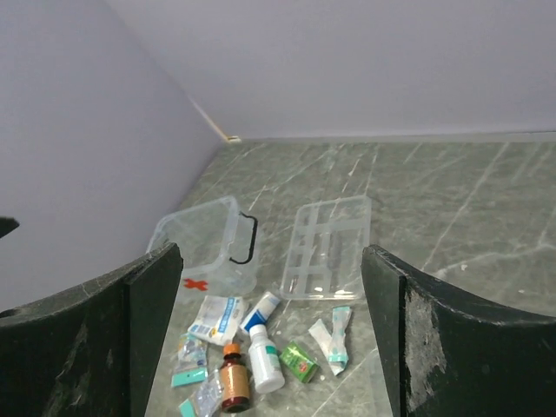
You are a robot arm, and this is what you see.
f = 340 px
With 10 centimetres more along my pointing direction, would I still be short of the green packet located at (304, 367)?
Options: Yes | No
No
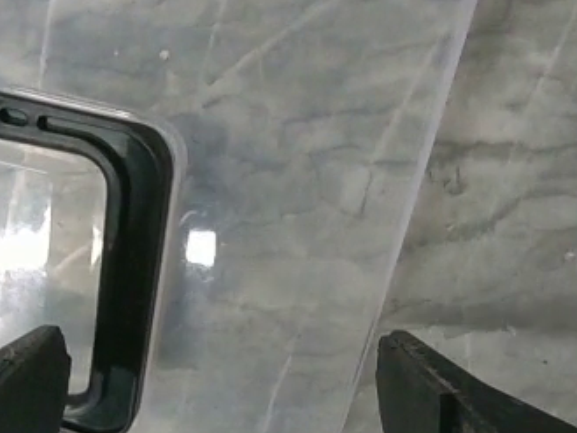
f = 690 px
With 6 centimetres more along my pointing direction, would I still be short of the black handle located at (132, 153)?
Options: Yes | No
No
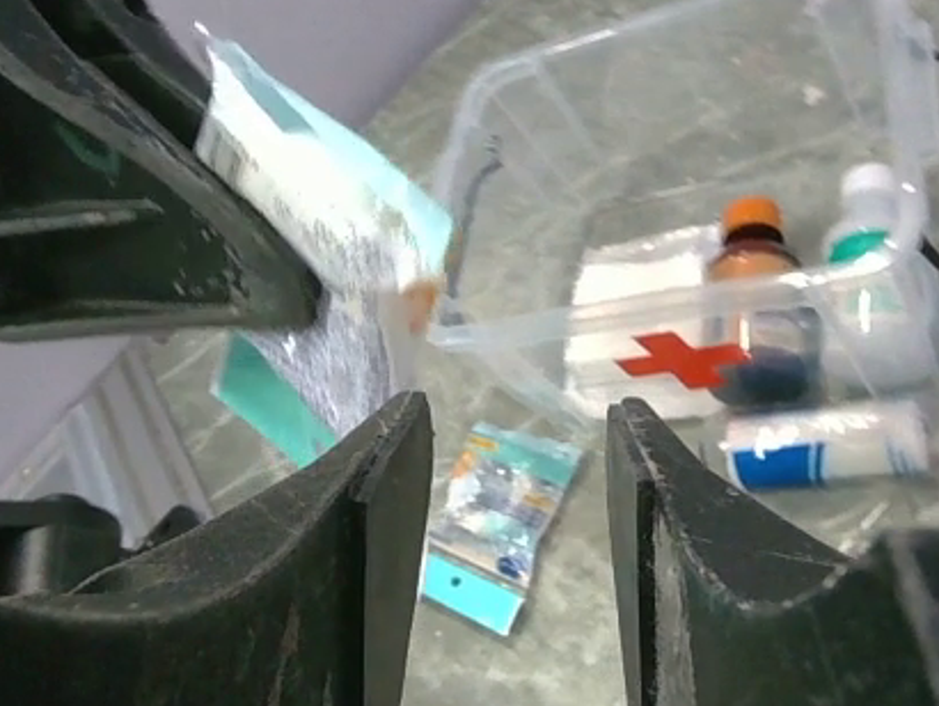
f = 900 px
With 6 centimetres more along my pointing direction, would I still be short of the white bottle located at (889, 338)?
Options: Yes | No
Yes
